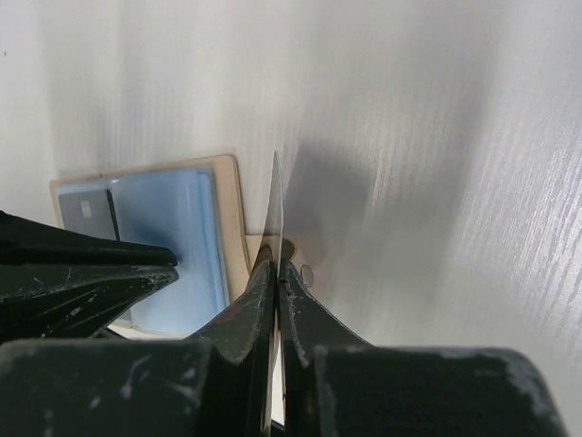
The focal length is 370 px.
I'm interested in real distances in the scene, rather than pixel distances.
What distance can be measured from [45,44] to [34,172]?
0.300ft

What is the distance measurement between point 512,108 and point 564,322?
0.08 m

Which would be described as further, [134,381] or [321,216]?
[321,216]

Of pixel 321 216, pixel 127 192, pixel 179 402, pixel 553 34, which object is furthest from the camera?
pixel 127 192

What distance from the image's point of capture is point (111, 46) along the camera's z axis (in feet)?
0.69

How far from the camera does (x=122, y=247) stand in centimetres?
19.0

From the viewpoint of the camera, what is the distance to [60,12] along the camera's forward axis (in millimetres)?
225

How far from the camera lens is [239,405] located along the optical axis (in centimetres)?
4.8

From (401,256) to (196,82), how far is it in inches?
5.13

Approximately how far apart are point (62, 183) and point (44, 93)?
62 millimetres

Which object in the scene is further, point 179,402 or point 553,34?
point 553,34

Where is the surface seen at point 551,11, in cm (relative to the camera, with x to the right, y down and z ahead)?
(8.3, -6.6, 11.8)

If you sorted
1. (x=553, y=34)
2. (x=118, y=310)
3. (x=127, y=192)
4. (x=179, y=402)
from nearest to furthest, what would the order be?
(x=179, y=402) → (x=553, y=34) → (x=118, y=310) → (x=127, y=192)

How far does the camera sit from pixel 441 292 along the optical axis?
15.0cm

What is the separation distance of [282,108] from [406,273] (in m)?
0.09

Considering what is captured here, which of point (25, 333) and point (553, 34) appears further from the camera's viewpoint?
point (25, 333)

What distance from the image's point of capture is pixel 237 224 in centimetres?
19.1

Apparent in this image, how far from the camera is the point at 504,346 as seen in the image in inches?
5.62

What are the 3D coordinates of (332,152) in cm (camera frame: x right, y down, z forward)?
(1.8, -2.8, 16.1)

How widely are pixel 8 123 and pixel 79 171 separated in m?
0.09

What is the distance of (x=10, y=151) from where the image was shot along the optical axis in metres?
0.28

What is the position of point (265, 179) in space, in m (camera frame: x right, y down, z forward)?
(-0.012, -0.019, 0.179)

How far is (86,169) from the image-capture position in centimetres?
24.2
